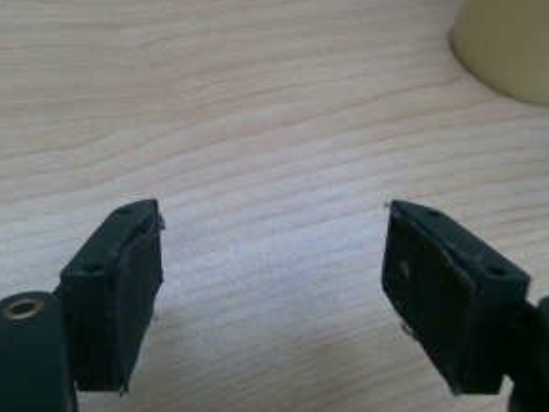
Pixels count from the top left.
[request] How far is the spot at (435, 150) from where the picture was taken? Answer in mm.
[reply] 169 mm.
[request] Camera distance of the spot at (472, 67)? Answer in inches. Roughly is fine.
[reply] 8 in.
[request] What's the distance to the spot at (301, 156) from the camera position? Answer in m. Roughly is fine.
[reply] 0.16 m.
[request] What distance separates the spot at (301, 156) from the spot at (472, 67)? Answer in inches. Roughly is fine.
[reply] 4 in.
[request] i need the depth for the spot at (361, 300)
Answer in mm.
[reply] 129 mm.
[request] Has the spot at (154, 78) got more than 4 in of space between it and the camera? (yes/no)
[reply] Yes.
